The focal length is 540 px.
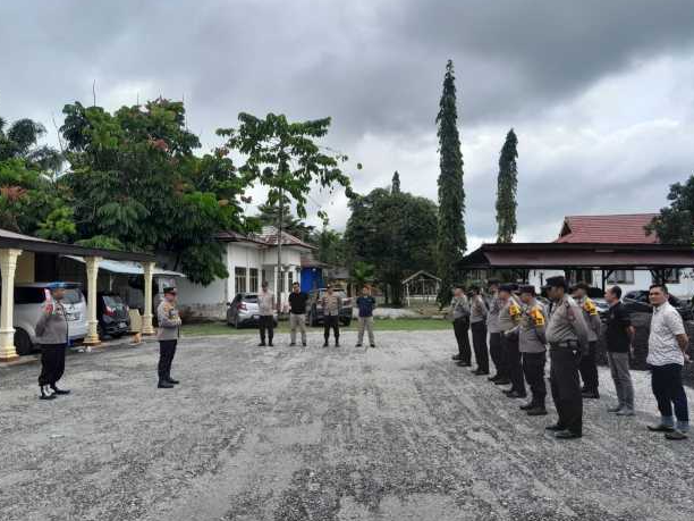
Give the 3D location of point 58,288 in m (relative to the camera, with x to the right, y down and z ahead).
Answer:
(-4.25, 0.42, 7.90)

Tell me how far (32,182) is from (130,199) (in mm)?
4727

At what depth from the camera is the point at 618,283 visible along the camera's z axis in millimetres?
36374

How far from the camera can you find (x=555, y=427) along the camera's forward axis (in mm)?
5906

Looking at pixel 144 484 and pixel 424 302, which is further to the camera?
pixel 424 302

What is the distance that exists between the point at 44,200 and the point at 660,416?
70.4 feet

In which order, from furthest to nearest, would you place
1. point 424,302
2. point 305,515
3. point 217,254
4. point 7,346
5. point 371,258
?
point 424,302 → point 371,258 → point 217,254 → point 7,346 → point 305,515

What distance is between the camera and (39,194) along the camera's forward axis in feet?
68.5

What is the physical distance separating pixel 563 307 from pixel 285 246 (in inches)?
1024

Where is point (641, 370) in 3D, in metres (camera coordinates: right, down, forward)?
(5.74, 2.14, 10.55)

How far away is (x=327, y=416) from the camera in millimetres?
6564

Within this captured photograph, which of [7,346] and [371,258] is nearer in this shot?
[7,346]

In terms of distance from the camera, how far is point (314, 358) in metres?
12.0

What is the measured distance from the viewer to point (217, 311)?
26.5 m

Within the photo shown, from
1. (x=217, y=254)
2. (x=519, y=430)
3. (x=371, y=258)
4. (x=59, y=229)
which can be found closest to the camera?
(x=519, y=430)

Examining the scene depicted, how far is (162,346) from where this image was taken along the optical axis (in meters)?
8.54

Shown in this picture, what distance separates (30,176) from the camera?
2196 centimetres

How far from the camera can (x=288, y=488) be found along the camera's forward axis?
13.8 feet

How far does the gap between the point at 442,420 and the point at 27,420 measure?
16.4 feet

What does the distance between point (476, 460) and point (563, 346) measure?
1.70m

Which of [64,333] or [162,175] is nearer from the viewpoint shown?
[64,333]

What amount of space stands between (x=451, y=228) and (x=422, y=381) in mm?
26079

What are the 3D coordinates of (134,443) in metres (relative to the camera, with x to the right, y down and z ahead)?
(-2.16, 1.85, 5.46)
